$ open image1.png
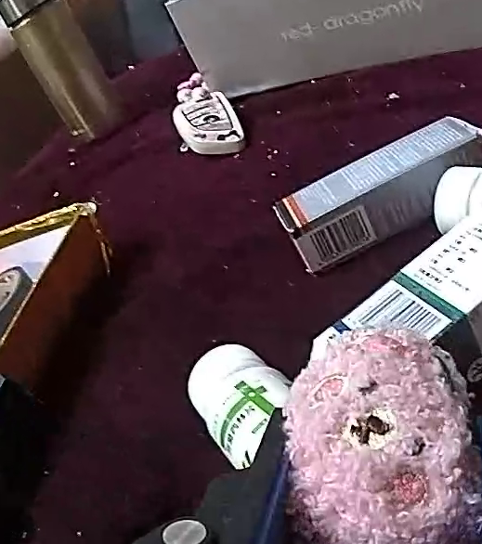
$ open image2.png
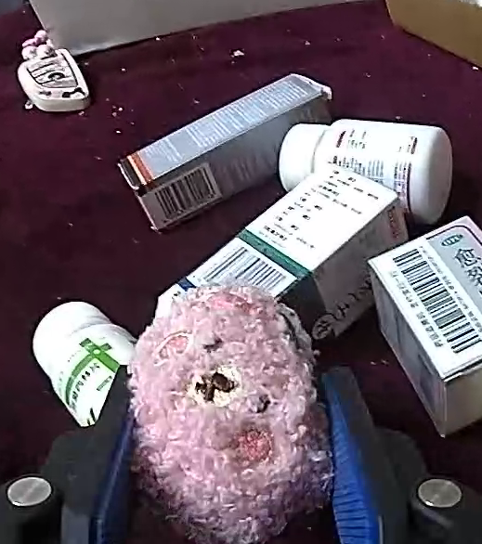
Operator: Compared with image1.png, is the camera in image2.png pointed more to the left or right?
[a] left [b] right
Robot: [b]
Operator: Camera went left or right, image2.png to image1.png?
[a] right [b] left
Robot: [b]
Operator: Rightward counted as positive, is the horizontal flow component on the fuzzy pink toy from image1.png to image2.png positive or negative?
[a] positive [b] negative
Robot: [b]
